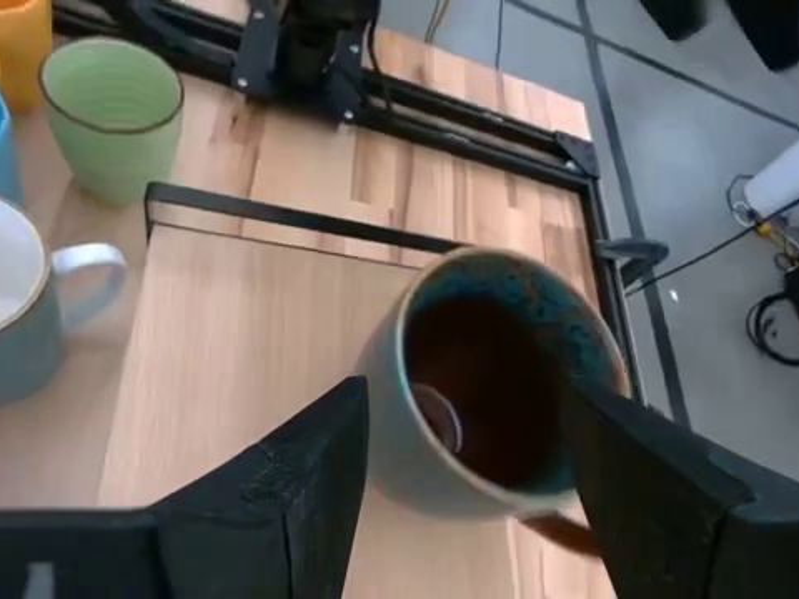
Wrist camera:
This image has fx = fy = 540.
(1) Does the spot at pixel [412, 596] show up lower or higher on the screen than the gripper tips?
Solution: Lower.
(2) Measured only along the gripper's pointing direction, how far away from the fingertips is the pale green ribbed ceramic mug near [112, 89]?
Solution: 12.9 inches.
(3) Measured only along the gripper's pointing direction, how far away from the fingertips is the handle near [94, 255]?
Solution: 8.1 inches.
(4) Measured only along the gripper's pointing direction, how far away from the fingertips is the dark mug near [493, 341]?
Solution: 5.6 inches.
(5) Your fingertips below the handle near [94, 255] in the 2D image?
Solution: Yes.
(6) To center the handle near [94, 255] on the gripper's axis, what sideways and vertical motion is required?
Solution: Left: 7.9 inches, down: 1.1 inches.
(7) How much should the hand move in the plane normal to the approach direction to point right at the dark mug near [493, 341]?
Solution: Right: 0.9 inches, down: 2.1 inches.
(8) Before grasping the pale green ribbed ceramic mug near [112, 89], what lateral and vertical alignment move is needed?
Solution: Left: 9.4 inches, up: 2.6 inches.
